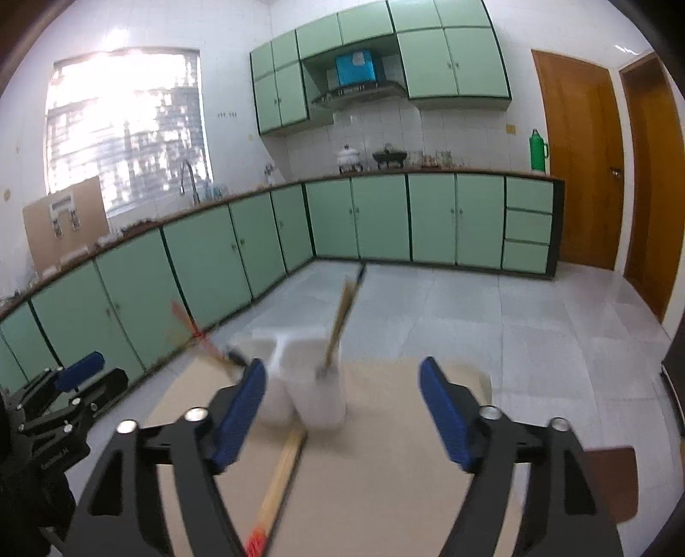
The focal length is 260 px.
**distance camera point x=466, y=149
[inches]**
About 75.0 inches.

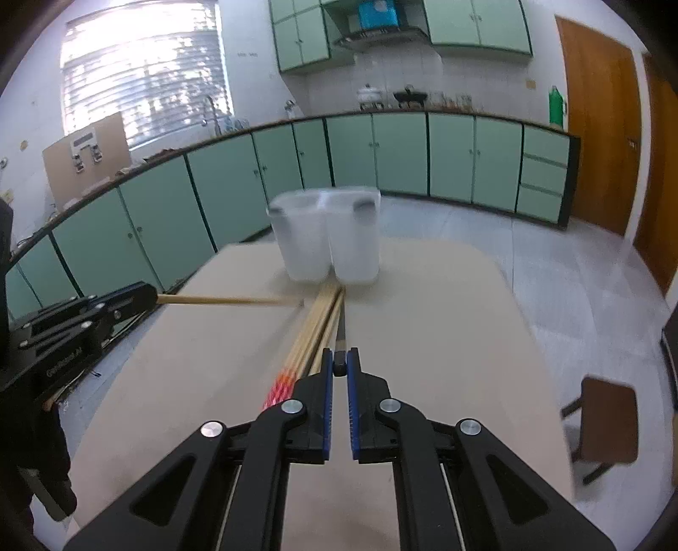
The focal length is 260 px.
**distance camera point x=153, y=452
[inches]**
About 7.4 inches.

